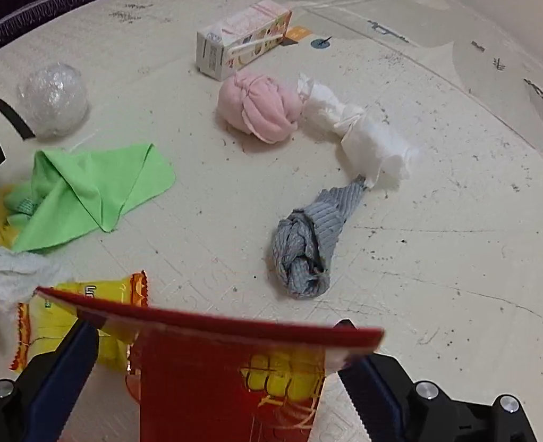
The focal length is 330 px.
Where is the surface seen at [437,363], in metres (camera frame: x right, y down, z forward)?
(0.119, 0.095, 0.192)

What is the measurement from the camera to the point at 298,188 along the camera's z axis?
25.4 cm

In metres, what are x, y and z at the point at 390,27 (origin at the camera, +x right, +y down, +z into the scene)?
(0.215, -0.323, 0.459)

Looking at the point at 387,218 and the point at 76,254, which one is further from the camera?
the point at 387,218

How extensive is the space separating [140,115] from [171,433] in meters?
0.262

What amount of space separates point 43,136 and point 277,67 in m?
0.251

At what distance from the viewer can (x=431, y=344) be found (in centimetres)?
19.9

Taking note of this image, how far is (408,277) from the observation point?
22.4 centimetres

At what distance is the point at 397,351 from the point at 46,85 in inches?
13.38

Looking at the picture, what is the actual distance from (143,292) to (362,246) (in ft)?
0.507

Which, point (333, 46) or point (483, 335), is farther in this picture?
point (333, 46)

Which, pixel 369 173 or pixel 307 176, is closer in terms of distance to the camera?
pixel 369 173

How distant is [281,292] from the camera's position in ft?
0.681

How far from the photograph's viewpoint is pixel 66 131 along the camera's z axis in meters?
0.244

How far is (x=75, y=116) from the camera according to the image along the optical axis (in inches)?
9.45

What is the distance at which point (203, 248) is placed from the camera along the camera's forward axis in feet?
0.712

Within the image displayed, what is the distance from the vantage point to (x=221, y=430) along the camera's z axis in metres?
0.120
